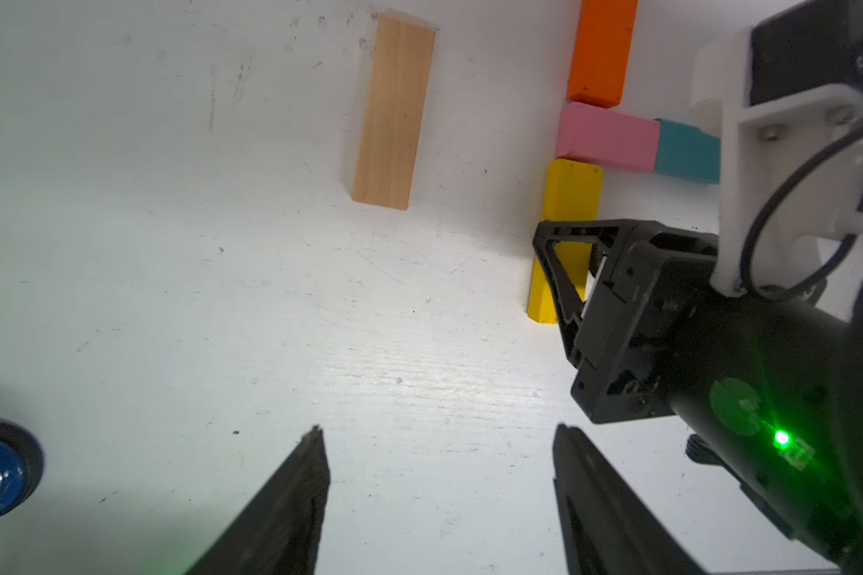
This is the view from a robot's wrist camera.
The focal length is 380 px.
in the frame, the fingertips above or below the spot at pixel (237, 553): above
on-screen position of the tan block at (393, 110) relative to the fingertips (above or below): above
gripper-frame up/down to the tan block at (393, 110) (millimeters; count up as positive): 53
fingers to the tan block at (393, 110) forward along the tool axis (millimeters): 137
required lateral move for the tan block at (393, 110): left
